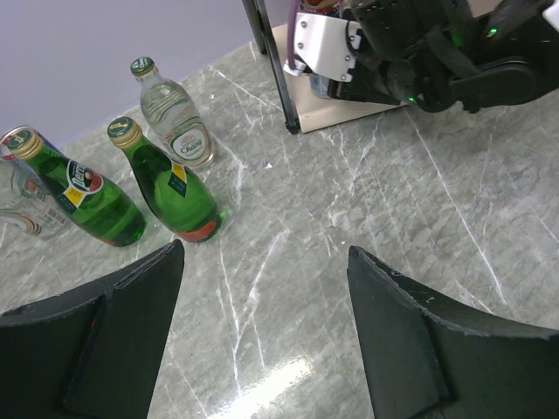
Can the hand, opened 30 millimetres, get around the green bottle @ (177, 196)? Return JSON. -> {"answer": false}
